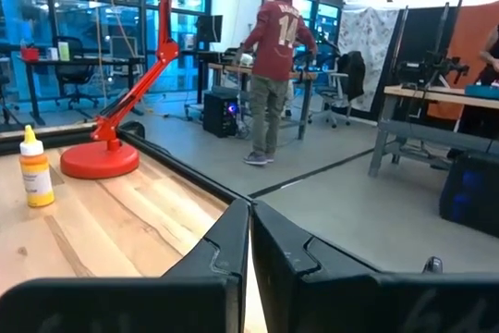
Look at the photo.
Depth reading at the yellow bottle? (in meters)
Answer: About 0.428 m
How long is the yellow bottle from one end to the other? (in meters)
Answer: About 0.120 m
